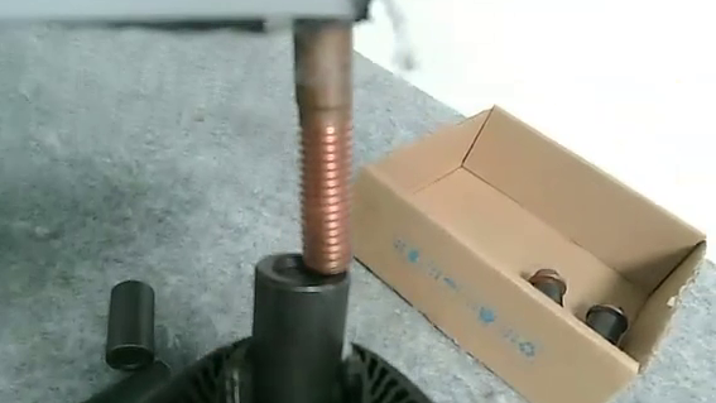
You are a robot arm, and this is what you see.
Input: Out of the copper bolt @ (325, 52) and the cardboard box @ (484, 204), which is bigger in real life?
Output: cardboard box
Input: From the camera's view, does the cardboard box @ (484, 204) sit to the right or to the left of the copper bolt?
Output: right
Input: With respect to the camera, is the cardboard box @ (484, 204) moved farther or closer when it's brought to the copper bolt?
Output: closer
